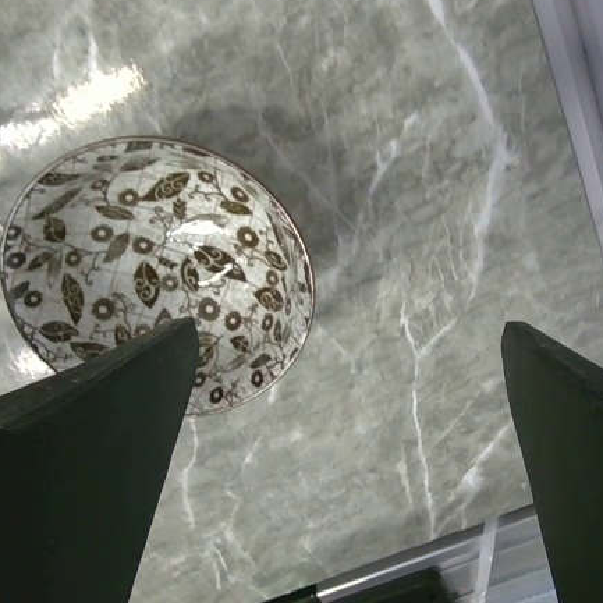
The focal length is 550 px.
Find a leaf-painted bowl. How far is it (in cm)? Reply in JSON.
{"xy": [139, 233], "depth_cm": 24.7}
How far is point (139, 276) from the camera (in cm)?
25.3
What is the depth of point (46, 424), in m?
0.082
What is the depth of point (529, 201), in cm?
26.5
